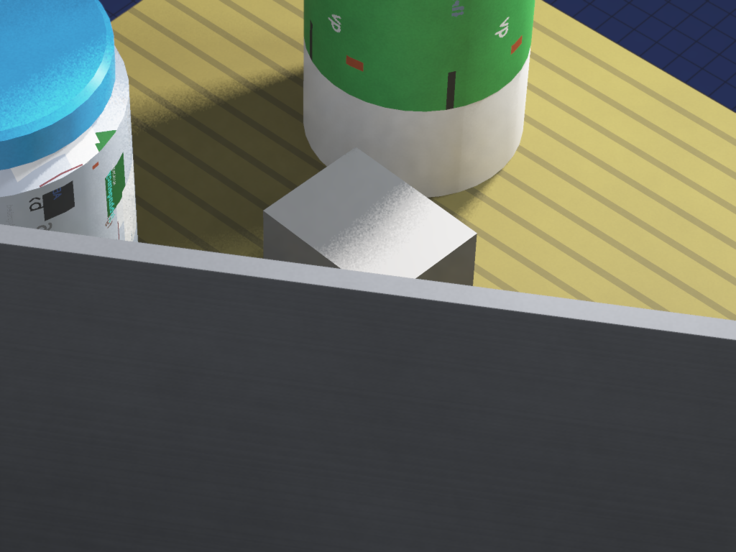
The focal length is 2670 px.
* **the spot at pixel column 525, row 548 observed depth:** 623 mm
* **farther of the spot at pixel column 394, row 536 and the spot at pixel column 93, row 104:** the spot at pixel column 93, row 104
* **the spot at pixel column 453, row 109 distance from viewpoint:** 868 mm
* **depth reading for the spot at pixel column 134, row 82:** 931 mm
* **sensor-to-spot at pixel column 190, row 392 distance:** 601 mm
* **Distance (the spot at pixel column 190, row 392, the spot at pixel column 525, row 548):** 88 mm
* **the spot at pixel column 50, row 483 depth:** 634 mm
* **measured distance the spot at pixel column 453, row 109 to the spot at pixel column 93, row 104:** 158 mm
